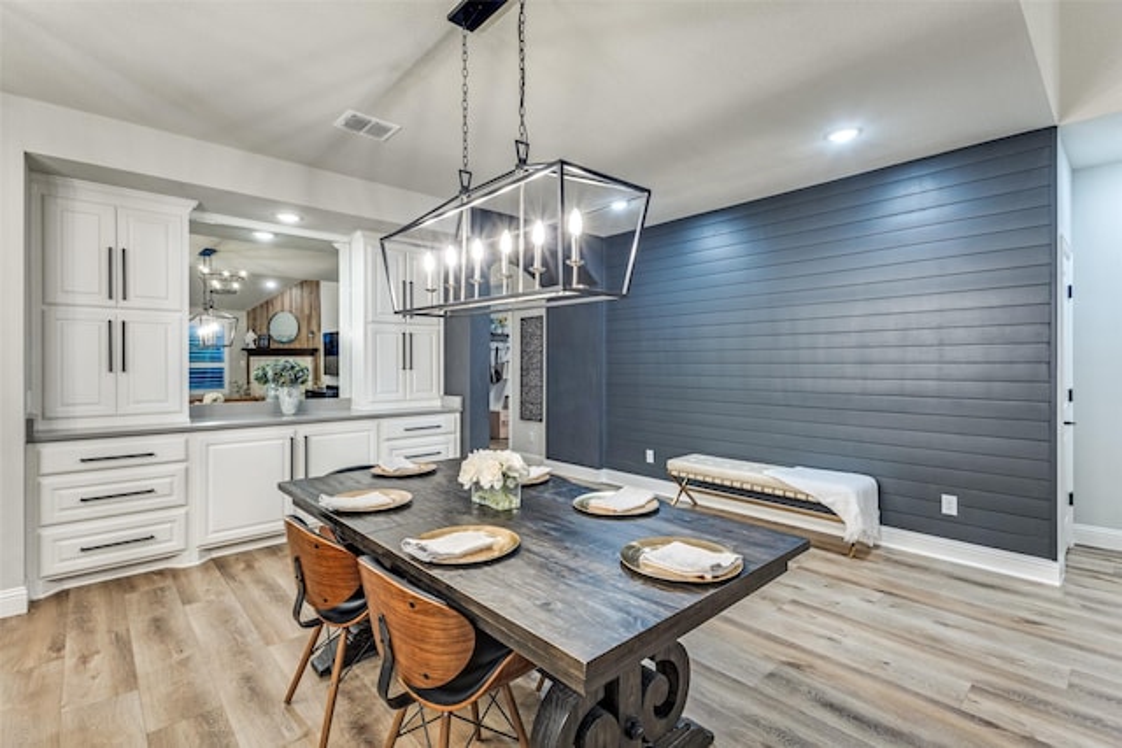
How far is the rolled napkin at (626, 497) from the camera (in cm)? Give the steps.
Endpoints: (589, 506), (653, 492)
Actual size ≈ 26.9 cm
Apparent size = √((653 - 589)² + (506 - 492)²) = 66 px
Focal length ≈ 530 px
Distance from the camera = focal length × actual size / apparent size = 530 × 26.9 / 66 = 216.0 cm
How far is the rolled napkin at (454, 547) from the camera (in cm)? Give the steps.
Endpoints: (405, 552), (494, 538)
Actual size ≈ 28.6 cm
Apparent size = √((494 - 405)² + (552 - 538)²) = 90 px
Distance from the camera = focal length × actual size / apparent size = 530 × 28.6 / 90 = 168.4 cm
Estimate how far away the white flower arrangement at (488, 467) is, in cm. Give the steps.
Endpoints: (459, 469), (528, 469)
Actual size ≈ 27.0 cm
Apparent size = 528 - 459 = 69 px
Distance from the camera = focal length × actual size / apparent size = 530 × 27.0 / 69 = 207.4 cm
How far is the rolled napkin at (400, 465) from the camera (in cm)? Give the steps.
Endpoints: (374, 467), (421, 467)
Actual size ≈ 25.5 cm
Apparent size = 421 - 374 = 47 px
Distance from the camera = focal length × actual size / apparent size = 530 × 25.5 / 47 = 287.6 cm
